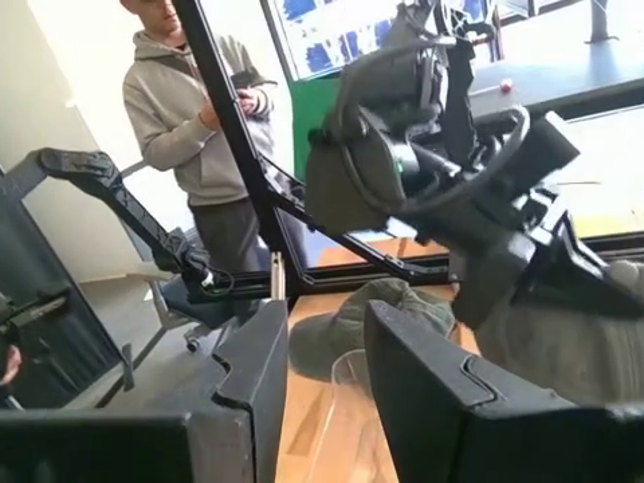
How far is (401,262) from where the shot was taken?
0.823 meters

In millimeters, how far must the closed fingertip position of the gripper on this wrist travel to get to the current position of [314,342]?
622

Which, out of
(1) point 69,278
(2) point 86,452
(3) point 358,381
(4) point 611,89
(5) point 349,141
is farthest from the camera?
(1) point 69,278

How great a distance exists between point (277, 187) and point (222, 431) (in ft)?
2.539

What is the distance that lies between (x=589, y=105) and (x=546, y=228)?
96.3 cm

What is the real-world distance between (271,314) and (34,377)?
8.601 feet

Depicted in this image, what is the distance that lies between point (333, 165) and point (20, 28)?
2907 millimetres

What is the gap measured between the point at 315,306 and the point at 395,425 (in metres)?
0.771

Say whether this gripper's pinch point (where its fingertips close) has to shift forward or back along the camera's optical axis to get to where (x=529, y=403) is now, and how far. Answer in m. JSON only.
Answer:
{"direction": "back", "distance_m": 0.050}

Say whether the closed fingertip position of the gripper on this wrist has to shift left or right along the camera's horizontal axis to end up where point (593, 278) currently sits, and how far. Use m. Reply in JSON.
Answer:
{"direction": "right", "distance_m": 0.173}

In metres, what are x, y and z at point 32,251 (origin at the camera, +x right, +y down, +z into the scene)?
(-1.433, 0.050, 2.026)

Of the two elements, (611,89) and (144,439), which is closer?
(144,439)

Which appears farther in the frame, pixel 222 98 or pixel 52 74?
pixel 52 74

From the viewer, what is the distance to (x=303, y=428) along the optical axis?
0.600 metres

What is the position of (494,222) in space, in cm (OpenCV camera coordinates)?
(11.4, -1.3, 29.6)

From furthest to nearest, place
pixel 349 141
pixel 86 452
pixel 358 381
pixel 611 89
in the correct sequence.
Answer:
pixel 611 89 → pixel 358 381 → pixel 349 141 → pixel 86 452

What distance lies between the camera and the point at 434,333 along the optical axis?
0.085 metres

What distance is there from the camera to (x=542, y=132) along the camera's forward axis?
0.930 ft

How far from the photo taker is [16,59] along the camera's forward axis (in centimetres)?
236.8

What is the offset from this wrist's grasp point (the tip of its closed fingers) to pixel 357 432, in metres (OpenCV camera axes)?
(0.043, 0.232, 0.460)

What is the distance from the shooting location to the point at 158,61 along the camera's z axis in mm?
1151

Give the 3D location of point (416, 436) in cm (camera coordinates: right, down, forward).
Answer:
(1.6, 3.3, 7.5)

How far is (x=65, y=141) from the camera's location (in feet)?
8.612

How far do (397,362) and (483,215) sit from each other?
0.239 metres

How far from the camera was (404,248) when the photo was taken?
934mm

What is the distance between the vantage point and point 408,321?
0.300ft

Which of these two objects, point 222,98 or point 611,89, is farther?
point 611,89
